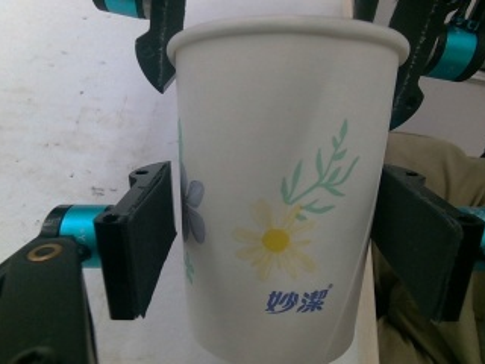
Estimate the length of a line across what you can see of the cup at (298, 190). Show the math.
Real size: about 4.5 cm
Edges: (182, 190), (376, 190)
Size in pixels = 376 - 182 = 194 px
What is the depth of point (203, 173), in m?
0.072
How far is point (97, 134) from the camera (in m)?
0.226
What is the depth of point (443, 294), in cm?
6.9
